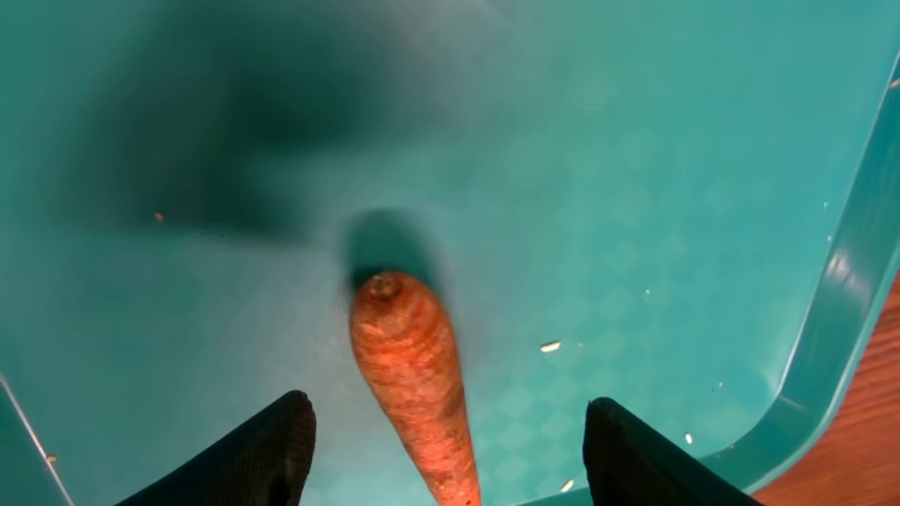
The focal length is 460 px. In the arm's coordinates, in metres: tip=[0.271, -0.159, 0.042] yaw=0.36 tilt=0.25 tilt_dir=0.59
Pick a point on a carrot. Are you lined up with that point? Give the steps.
Carrot: at (401, 331)
Spot straight below the gripper: (425, 353)
Offset right in the picture: about -0.006 m
Offset up in the picture: about 0.007 m
Picture right, in the arm's axes = (cos(yaw), sin(yaw)) = (cos(0.36), sin(0.36)) = (0.936, 0.352)
Picture up, in the arm's axes = (-sin(yaw), cos(yaw)) = (-0.352, 0.936)
Move = offset right * picture right + offset up * picture up = -0.006 * (0.936, 0.352) + 0.007 * (-0.352, 0.936) = (-0.008, 0.004) m
Target = tip + move = (0.271, -0.159) + (-0.008, 0.004) = (0.263, -0.155) m
Length of the move = sqrt((-0.008)^2 + 0.004^2) = 0.009 m
Lined up (within 0.02 m)? 0.009 < 0.02, so yes
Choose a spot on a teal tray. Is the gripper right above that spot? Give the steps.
Teal tray: at (582, 153)
Spot straight below the gripper: (425, 353)
Offset right in the picture: about 0.053 m
Offset up in the picture: about 0.043 m
Picture right, in the arm's axes = (cos(yaw), sin(yaw)) = (cos(0.36), sin(0.36)) = (0.936, 0.352)
Picture up, in the arm's axes = (-sin(yaw), cos(yaw)) = (-0.352, 0.936)
Move = offset right * picture right + offset up * picture up = 0.053 * (0.936, 0.352) + 0.043 * (-0.352, 0.936) = (0.034, 0.059) m
Target = tip + move = (0.271, -0.159) + (0.034, 0.059) = (0.305, -0.100) m
Length of the move = sqrt(0.034^2 + 0.059^2) = 0.068 m
Lined up (within 0.02 m)? 0.068 >= 0.02, so no
